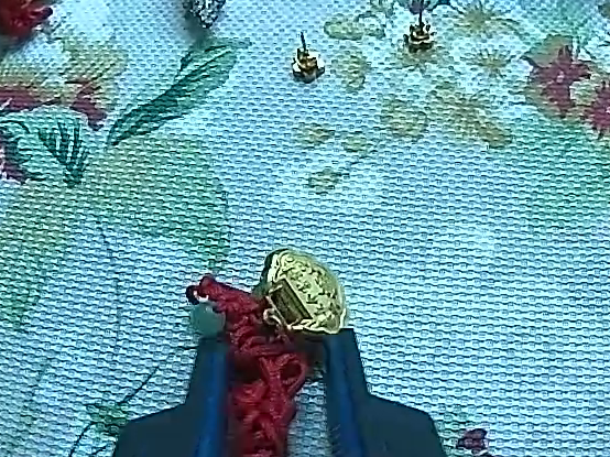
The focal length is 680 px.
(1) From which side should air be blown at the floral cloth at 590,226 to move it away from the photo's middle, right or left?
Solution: left
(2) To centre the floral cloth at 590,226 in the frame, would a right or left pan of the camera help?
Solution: right
